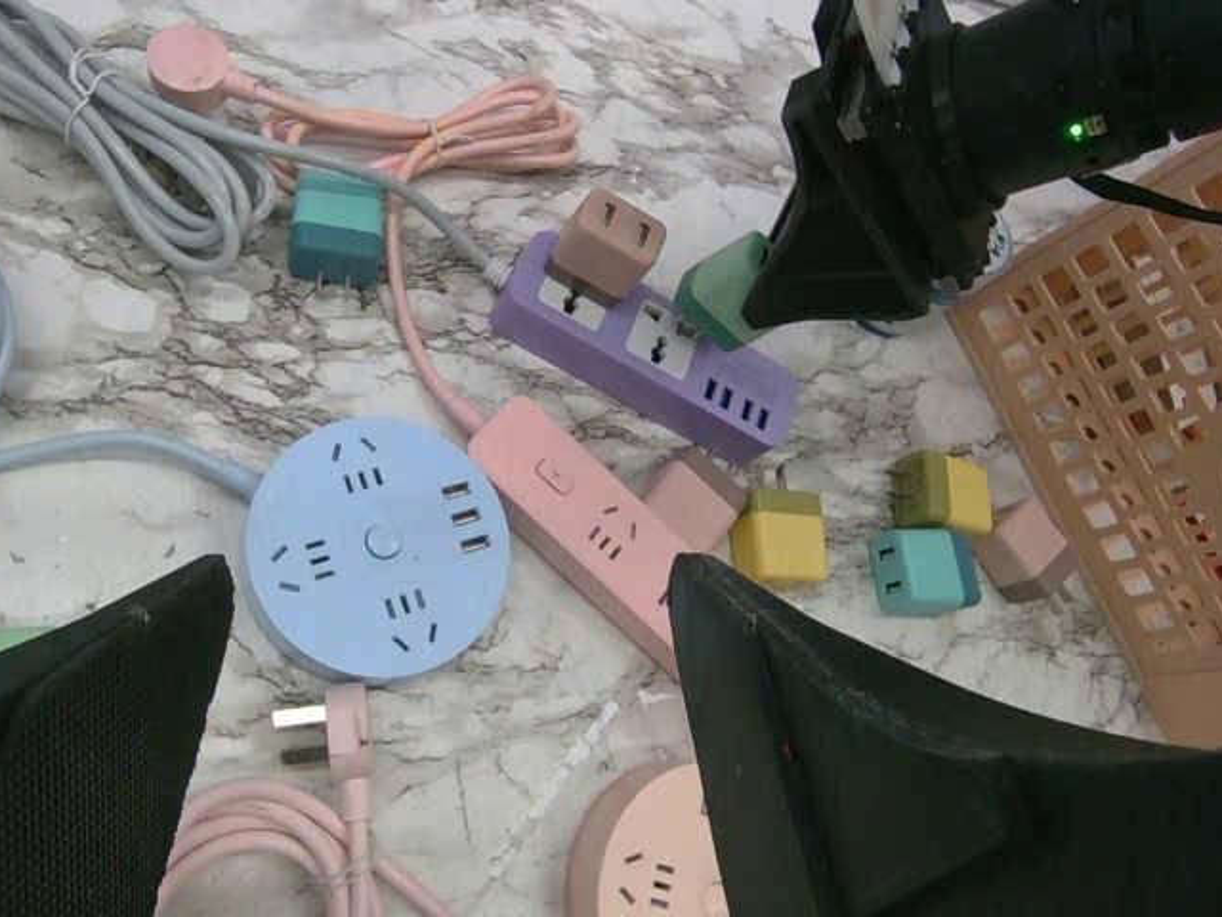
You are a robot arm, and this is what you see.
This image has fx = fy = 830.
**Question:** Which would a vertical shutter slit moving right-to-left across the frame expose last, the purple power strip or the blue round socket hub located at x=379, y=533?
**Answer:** the blue round socket hub

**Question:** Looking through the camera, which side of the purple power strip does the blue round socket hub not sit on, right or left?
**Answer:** right

